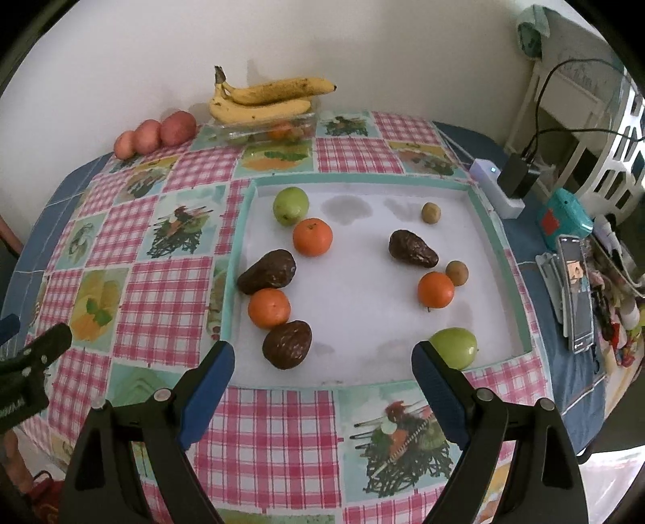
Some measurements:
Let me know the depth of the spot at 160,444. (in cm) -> 4.5
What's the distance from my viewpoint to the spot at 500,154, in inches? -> 16.0
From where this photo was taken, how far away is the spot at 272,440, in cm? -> 16.6
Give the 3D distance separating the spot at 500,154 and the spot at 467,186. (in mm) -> 297
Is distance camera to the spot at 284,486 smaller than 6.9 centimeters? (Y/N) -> N
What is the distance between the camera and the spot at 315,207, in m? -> 0.283
